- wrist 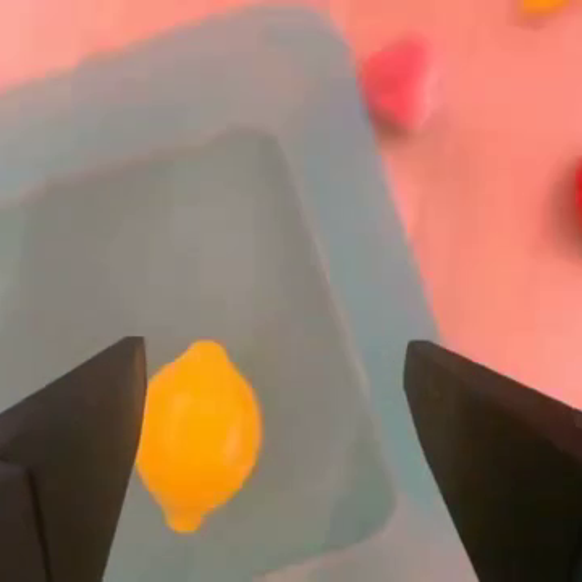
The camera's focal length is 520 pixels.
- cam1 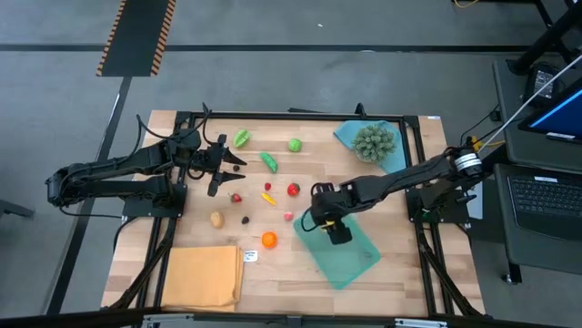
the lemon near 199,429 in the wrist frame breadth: 4.3 cm
